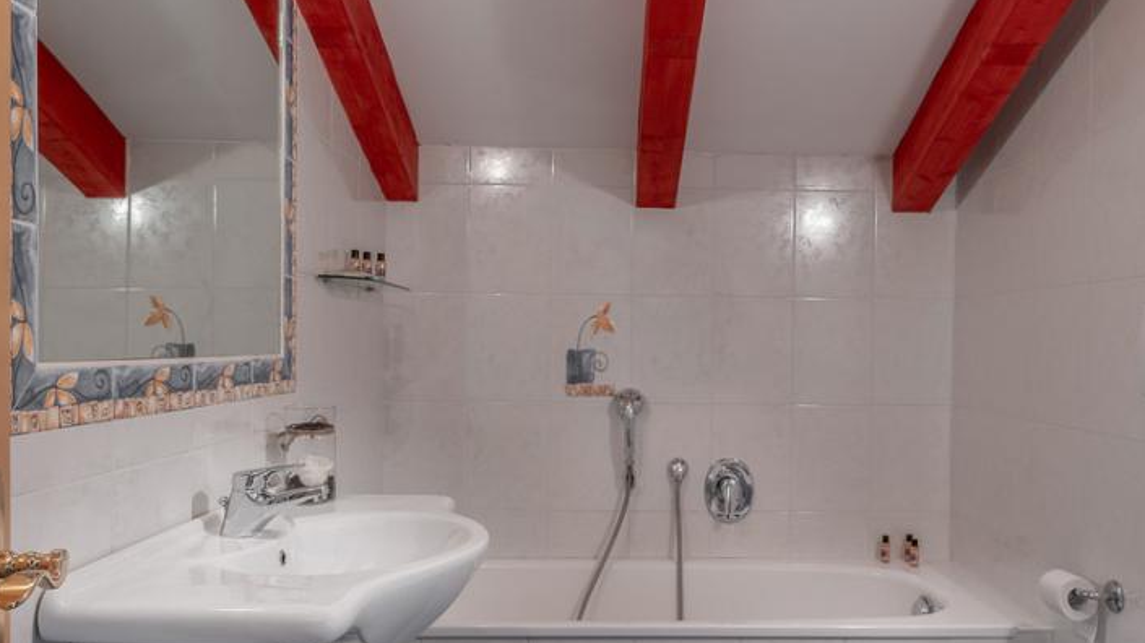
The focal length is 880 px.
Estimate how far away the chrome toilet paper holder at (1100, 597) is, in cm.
200.8
